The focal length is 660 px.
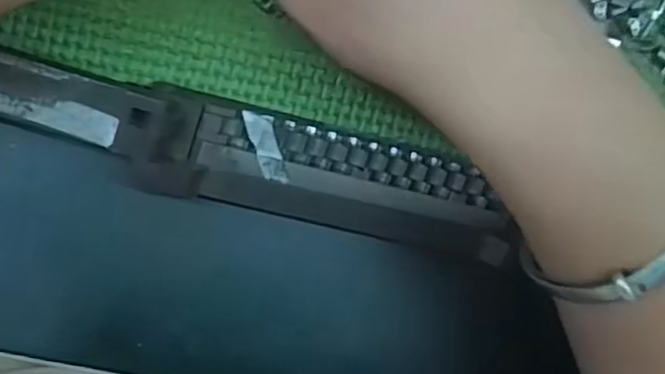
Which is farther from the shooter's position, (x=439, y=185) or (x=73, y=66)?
(x=439, y=185)

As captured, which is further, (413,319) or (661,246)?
(413,319)

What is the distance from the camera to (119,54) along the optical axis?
201mm

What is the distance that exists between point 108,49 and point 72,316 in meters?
0.089

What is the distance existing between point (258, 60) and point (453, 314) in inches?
4.34

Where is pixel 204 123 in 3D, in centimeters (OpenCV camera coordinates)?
(-4.0, -1.9, 20.1)

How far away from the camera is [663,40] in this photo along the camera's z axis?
262mm

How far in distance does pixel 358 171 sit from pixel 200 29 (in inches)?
2.73

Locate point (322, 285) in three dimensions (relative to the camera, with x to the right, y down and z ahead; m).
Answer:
(-0.004, 0.035, 0.241)

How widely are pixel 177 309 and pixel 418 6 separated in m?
0.128

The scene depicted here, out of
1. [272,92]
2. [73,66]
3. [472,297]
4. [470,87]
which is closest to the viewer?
[470,87]

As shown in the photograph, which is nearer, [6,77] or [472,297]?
[6,77]

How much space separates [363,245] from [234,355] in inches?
2.31

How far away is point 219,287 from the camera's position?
0.753ft

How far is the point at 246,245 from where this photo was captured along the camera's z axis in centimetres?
23.2

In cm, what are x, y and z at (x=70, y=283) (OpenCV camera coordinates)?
(-8.7, 3.2, 21.2)

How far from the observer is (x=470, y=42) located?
0.550ft

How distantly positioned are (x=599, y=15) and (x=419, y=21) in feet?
0.378

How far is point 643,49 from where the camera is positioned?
260 mm

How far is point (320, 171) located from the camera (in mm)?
217

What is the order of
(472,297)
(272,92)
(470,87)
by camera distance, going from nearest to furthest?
(470,87) < (272,92) < (472,297)

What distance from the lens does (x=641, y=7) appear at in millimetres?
256

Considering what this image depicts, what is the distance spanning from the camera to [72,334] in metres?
0.213
